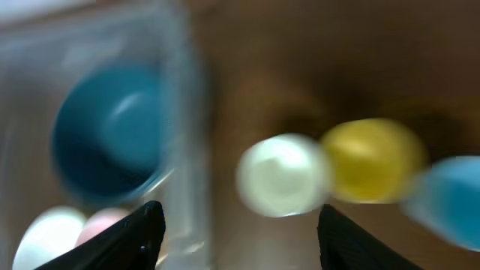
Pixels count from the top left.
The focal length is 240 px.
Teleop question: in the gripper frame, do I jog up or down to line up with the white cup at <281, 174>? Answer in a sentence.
It's down in the gripper's frame.
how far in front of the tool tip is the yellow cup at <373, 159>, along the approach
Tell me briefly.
Around 13.1 cm forward.
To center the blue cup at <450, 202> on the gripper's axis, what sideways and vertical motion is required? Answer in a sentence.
You'd move 18.3 cm right and 6.9 cm down.
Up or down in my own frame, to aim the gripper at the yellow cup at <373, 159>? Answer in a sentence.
Move down.
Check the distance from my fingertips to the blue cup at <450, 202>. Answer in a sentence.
That's about 21.7 cm.
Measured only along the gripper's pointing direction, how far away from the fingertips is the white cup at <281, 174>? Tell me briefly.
Approx. 13.3 cm.
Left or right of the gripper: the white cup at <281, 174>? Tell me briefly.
right
